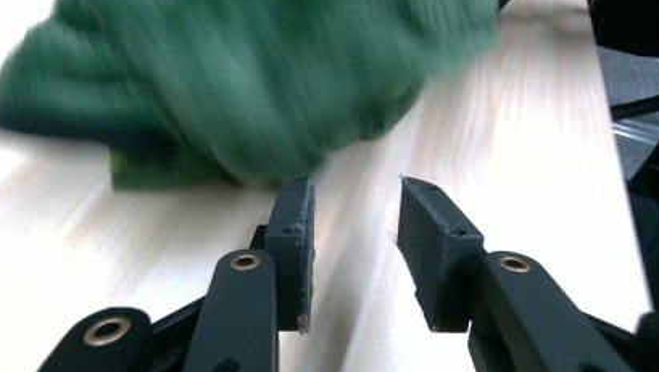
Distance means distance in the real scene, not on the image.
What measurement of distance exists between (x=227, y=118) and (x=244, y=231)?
0.048 meters

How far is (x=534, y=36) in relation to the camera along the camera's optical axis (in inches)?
9.90

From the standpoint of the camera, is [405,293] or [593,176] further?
[593,176]

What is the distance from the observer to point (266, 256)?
2.79 inches

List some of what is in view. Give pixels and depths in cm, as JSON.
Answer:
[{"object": "plush", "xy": [245, 81], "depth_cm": 11.8}]

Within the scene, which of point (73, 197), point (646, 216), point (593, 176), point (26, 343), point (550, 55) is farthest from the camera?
point (646, 216)

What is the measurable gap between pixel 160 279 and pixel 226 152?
0.053m

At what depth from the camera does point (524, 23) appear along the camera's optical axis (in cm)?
26.1

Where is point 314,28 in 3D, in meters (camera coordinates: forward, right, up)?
(0.115, -0.005, 0.052)

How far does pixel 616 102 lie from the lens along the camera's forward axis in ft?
3.849

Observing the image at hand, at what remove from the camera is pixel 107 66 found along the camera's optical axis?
0.384ft

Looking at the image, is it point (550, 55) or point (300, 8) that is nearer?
point (300, 8)

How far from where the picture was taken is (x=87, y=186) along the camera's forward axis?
0.484 ft

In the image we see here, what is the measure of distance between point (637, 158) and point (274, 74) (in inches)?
50.92

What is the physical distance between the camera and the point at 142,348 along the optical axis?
5.2 centimetres

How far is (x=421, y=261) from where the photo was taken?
0.088 m

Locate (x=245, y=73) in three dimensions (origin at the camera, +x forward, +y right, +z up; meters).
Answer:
(0.118, -0.028, 0.038)

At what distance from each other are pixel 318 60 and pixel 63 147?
12.7 centimetres
